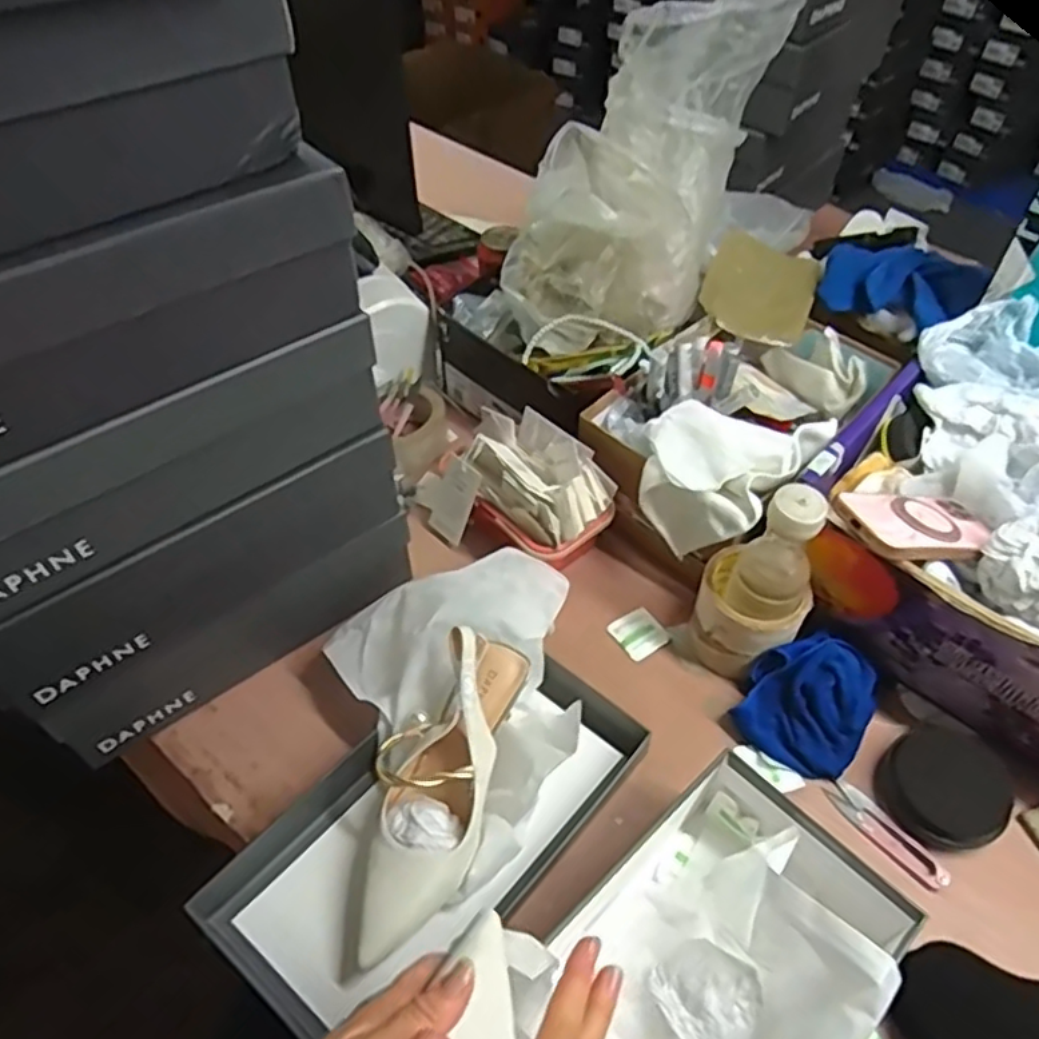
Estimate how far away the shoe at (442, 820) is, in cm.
54.9
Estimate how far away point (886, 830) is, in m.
0.595
